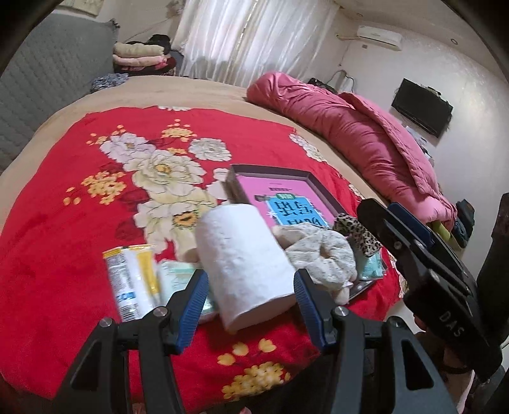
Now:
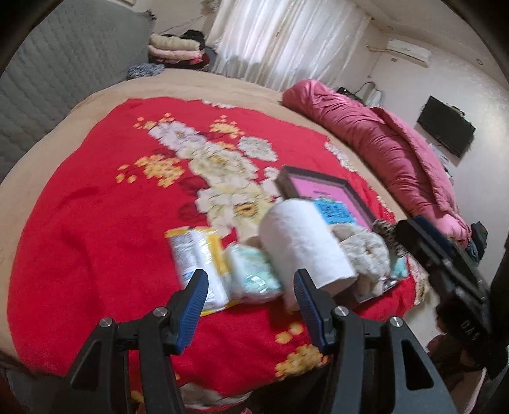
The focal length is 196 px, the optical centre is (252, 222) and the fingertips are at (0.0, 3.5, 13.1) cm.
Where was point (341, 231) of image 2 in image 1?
[289, 234]
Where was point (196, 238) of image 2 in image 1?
[129, 257]
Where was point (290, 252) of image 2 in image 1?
[218, 267]
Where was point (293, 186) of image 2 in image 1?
[241, 186]
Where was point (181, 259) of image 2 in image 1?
[115, 280]
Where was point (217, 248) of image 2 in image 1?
[149, 266]
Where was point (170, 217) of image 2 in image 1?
[108, 237]
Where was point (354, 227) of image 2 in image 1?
[304, 229]
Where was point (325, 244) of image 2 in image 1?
[263, 255]
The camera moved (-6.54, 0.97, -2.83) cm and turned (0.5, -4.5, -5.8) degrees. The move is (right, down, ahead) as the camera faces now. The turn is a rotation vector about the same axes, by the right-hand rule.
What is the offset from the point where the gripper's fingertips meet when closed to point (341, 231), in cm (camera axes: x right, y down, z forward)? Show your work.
Same point in image 1: (289, 234)
Lens distortion: too large to triangulate
Estimated depth: about 25.8 cm
Right of the camera: about 12.7 cm
Down from the camera: about 1.2 cm
Offset = (right, down, depth) - fingertips = (12.7, 1.2, 25.8) - (0.0, 3.5, 13.1) = (12.7, -2.3, 12.7) cm
Between the fingers? no
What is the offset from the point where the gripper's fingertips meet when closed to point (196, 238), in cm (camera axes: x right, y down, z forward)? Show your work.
Same point in image 1: (129, 257)
Lens distortion: too large to triangulate
Estimated depth: about 23.6 cm
Right of the camera: about -7.0 cm
Down from the camera: about 2.0 cm
Offset = (right, down, depth) - fingertips = (-7.0, 2.0, 23.6) - (0.0, 3.5, 13.1) = (-7.0, -1.5, 10.5) cm
Between the fingers? no
